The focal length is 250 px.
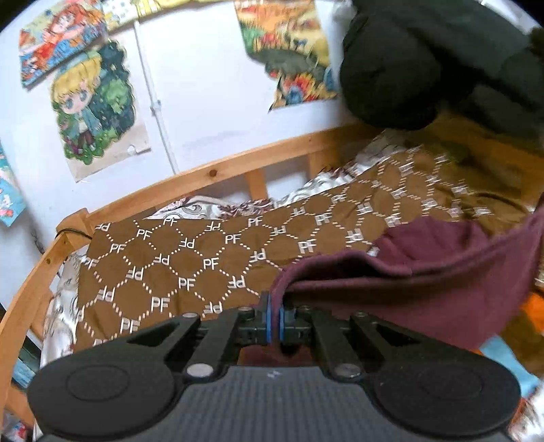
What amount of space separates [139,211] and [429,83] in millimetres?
766

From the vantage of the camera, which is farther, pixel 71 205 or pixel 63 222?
pixel 71 205

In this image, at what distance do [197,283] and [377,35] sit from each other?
0.645 meters

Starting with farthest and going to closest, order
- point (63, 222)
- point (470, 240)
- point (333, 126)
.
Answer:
point (333, 126)
point (63, 222)
point (470, 240)

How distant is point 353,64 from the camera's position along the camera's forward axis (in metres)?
0.435

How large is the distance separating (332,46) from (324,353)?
0.865 meters

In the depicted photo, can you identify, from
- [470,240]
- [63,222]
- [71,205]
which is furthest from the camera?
[71,205]

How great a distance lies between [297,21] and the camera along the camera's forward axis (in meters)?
0.555

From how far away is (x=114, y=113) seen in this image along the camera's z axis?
0.516 m

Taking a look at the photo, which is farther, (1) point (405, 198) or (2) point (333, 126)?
(2) point (333, 126)

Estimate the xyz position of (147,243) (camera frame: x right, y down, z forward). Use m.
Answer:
(-0.267, 0.017, 0.480)

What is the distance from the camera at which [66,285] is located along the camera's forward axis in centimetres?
38.9

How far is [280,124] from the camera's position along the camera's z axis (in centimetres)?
69.8

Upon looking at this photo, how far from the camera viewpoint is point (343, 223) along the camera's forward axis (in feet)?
1.709

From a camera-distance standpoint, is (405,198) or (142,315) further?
(405,198)

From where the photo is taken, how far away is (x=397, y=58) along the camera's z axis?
0.374 m

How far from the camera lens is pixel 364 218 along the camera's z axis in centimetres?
52.8

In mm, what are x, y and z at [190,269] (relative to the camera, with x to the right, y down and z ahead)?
(-170, 68, 484)

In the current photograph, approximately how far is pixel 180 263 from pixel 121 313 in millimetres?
166

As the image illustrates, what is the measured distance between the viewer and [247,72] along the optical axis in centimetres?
59.8

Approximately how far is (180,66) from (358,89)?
46.2 cm

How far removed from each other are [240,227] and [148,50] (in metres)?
0.553

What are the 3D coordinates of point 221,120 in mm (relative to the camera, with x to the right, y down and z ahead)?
(-149, -321, 638)
